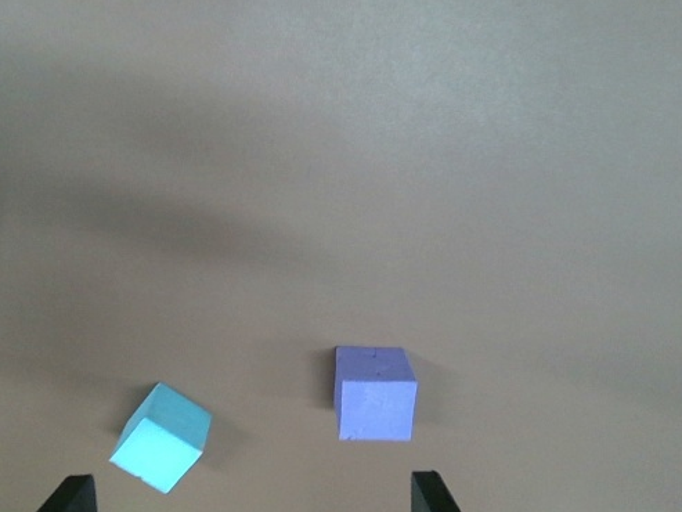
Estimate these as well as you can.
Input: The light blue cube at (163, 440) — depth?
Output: The light blue cube at (163, 440) sits about 18 in away.
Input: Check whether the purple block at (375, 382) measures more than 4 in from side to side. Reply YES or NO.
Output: NO
